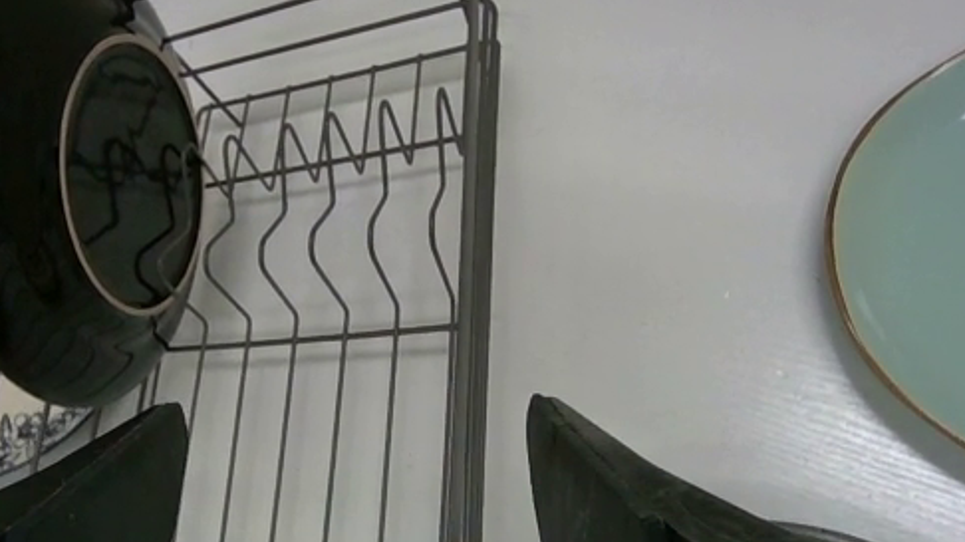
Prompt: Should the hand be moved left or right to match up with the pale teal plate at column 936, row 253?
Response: right

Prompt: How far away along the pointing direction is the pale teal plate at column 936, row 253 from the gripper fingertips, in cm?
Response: 14.3

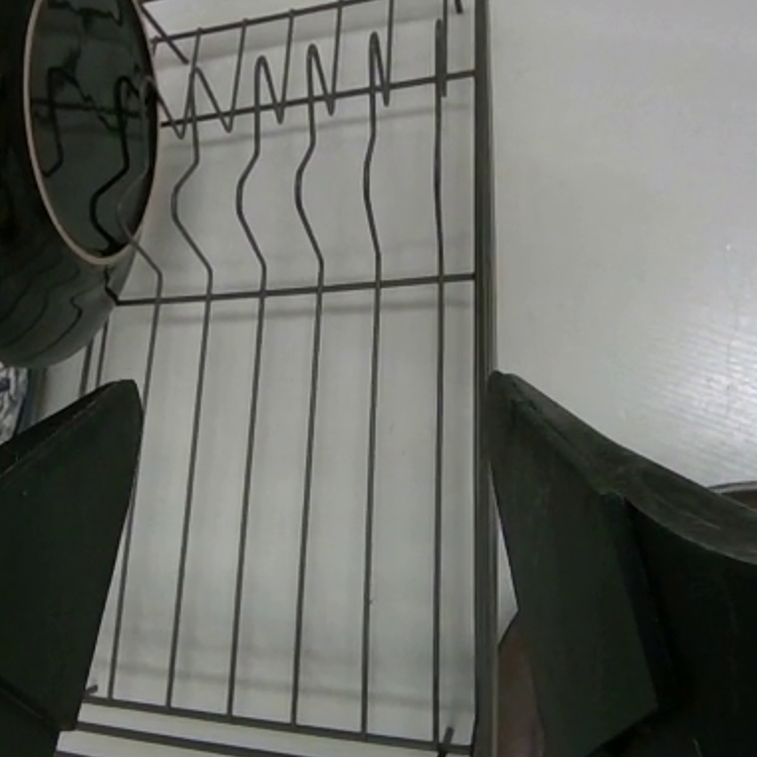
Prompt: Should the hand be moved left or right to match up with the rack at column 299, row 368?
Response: left

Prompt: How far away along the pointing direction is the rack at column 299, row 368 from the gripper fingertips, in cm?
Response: 14.3

